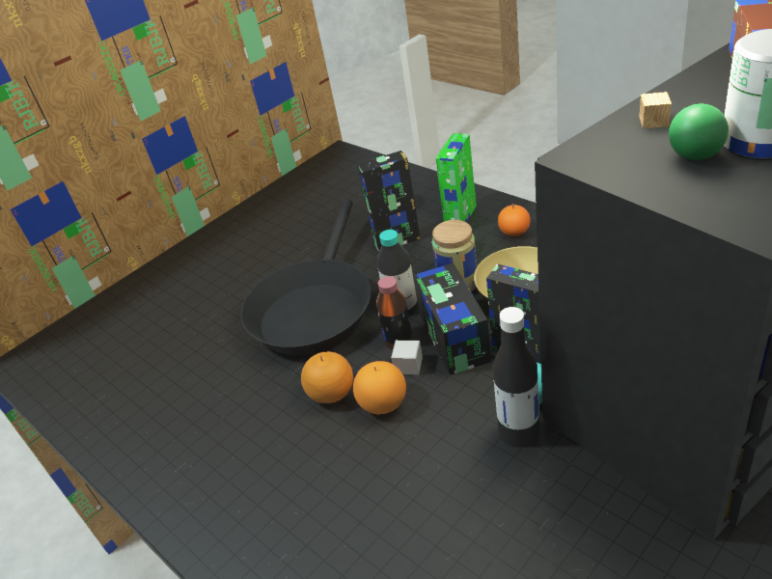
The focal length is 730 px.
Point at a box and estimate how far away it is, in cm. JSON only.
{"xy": [390, 197], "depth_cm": 140.0}
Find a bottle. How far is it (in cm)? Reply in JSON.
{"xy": [515, 383], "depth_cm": 96.7}
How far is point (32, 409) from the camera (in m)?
1.275
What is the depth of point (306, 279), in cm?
141.3
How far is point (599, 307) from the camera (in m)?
0.848
